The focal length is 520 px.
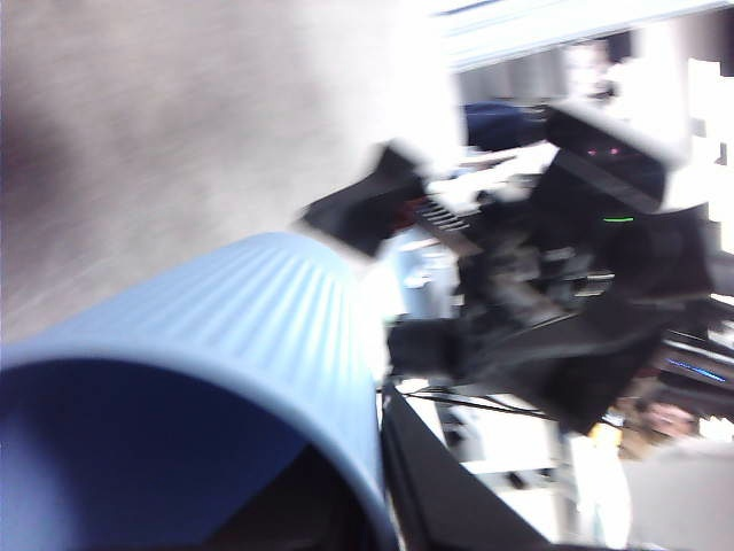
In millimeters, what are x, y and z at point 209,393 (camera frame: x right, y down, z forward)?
(-47, 33, 147)

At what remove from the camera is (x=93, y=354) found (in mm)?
70

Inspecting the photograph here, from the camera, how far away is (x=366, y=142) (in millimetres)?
504

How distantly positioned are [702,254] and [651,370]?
64 mm

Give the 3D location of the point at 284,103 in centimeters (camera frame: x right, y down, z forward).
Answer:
(-6.7, -12.7, 38.5)

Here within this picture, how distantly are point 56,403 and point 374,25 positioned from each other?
52.1 cm

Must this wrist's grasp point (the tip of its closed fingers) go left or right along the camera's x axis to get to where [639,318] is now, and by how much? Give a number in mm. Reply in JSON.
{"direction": "right", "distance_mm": 112}

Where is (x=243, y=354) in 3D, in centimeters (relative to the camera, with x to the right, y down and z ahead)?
(-1.9, 1.1, 7.6)

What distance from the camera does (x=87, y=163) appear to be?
0.785ft

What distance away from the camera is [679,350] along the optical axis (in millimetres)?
264

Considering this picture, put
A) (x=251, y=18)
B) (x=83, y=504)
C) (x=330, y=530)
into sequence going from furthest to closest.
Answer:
(x=251, y=18), (x=83, y=504), (x=330, y=530)

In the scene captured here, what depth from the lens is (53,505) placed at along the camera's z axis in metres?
0.104

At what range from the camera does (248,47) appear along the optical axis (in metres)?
0.351

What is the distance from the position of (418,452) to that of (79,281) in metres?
0.201

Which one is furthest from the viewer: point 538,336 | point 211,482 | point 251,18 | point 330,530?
point 251,18

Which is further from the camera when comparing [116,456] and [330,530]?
[116,456]

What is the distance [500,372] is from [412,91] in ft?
1.474

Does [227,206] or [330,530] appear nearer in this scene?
[330,530]

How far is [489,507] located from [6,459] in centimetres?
8.9

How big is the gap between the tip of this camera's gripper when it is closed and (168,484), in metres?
0.056

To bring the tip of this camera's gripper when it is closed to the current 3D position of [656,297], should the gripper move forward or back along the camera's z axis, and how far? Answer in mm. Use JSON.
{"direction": "forward", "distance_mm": 95}

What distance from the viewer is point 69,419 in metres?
0.112

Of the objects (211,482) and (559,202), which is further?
(559,202)

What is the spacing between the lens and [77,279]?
0.759 ft

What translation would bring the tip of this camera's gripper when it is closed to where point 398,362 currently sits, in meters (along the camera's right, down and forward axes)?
(0.021, 0.053, 0.374)

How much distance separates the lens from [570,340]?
232 mm

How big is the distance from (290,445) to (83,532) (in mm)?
51
